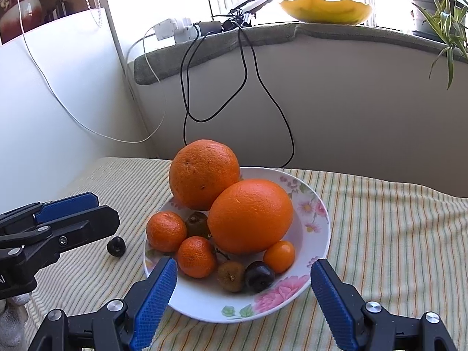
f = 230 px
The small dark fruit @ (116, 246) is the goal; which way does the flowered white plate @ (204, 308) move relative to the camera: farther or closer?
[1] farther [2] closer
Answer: 1
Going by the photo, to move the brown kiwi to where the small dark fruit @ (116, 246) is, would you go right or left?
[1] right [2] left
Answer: 2
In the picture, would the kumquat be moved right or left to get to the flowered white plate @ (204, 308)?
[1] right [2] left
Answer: 2
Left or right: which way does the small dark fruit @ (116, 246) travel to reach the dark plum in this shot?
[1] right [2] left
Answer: 1
